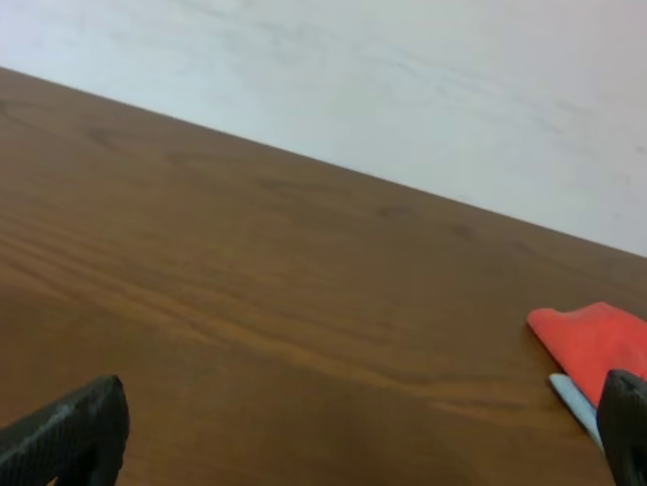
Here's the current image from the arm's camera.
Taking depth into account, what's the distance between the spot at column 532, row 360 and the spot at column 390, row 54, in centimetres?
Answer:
Looks like 35.8 cm.
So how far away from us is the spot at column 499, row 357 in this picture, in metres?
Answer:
Looks like 0.369 m.
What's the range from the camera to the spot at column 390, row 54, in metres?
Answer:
0.533 m.
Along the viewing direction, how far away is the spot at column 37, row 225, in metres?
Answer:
I'd estimate 0.384 m.
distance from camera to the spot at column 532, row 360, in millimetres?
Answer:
Roughly 374 mm.
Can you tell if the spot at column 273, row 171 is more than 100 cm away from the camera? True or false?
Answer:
False.
